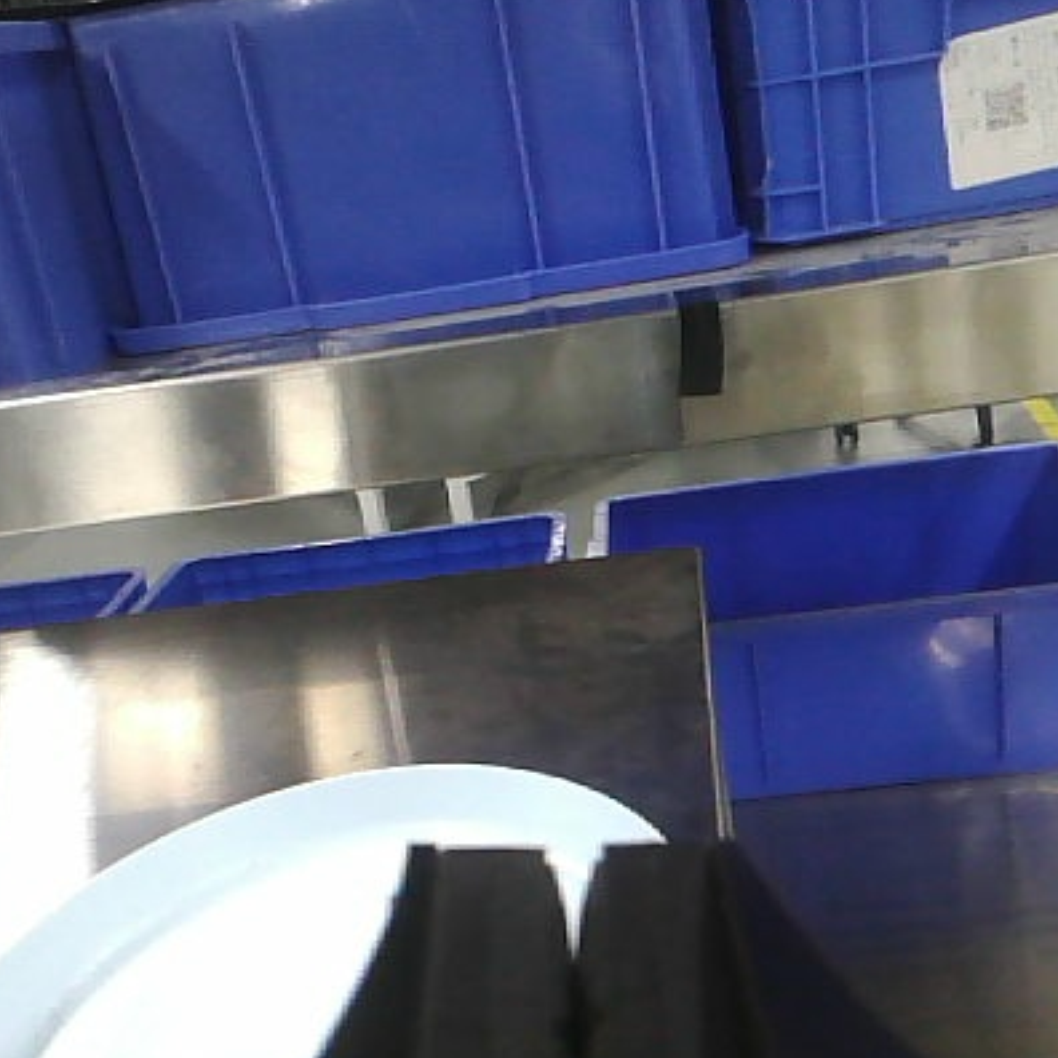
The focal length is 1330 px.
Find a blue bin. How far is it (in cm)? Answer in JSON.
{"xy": [348, 153], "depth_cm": 70.6}
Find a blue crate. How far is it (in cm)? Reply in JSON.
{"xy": [955, 615], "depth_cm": 108.1}
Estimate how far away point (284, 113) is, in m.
0.707
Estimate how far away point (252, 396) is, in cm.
58.4
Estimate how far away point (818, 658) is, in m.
1.102
